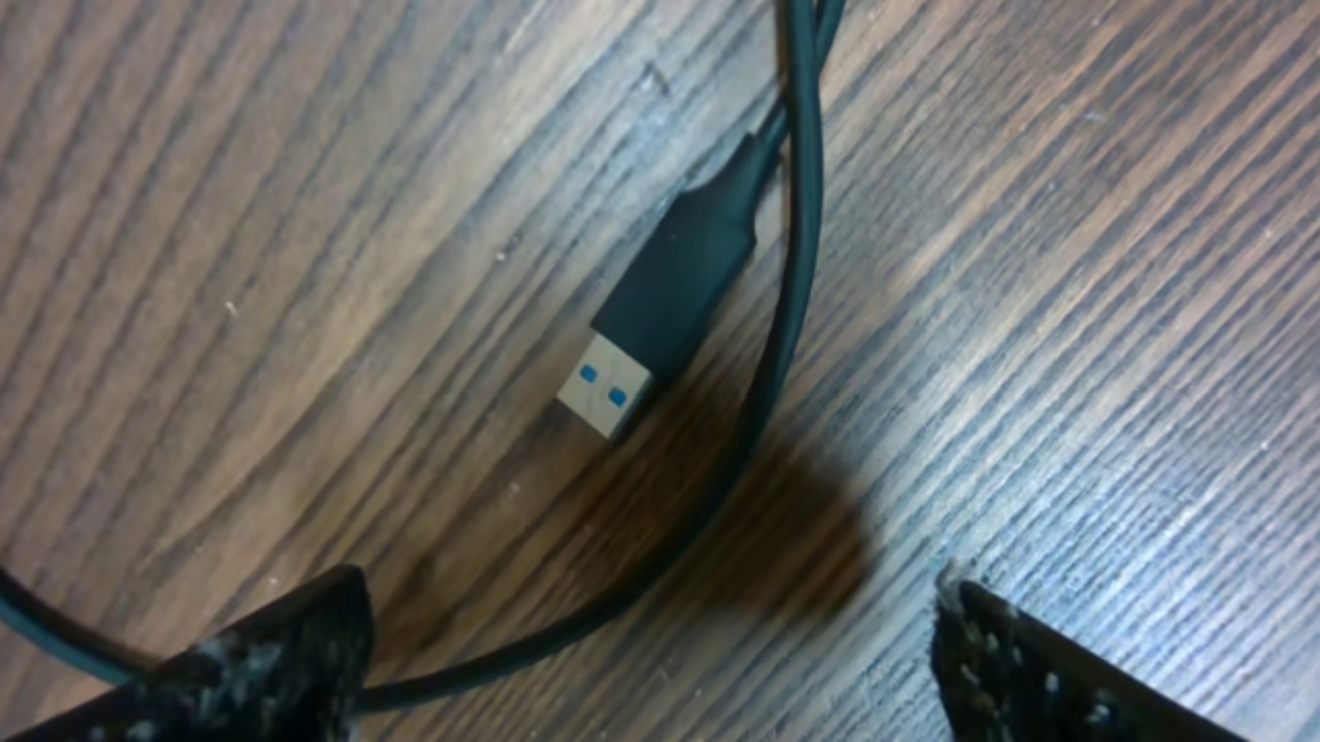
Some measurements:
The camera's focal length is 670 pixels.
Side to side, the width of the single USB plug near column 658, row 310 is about 0.015 m.
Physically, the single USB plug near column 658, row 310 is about 0.052 m in length.
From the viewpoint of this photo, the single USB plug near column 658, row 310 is 0.107 m away.
